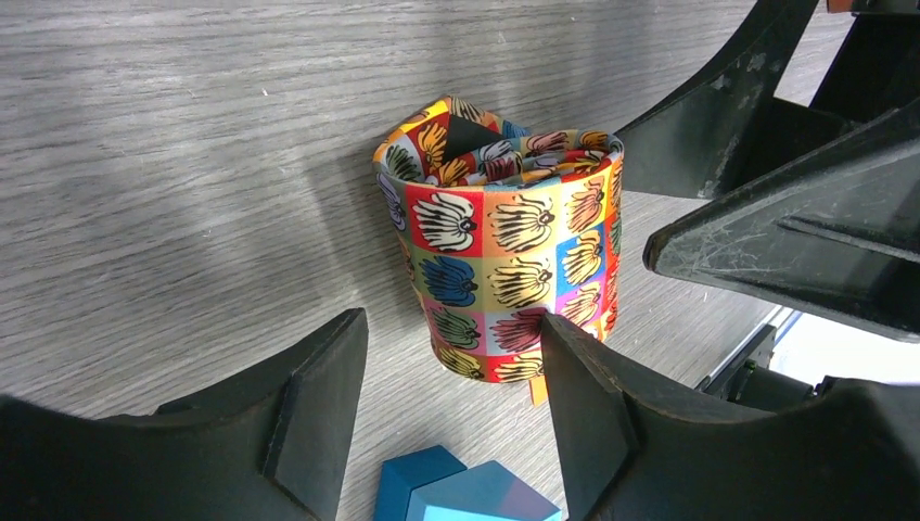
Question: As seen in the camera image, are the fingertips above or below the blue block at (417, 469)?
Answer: In the camera image, the fingertips are above the blue block at (417, 469).

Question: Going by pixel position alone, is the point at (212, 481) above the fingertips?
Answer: No.

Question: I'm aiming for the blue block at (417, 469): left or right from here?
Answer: Left, as far as I can tell.

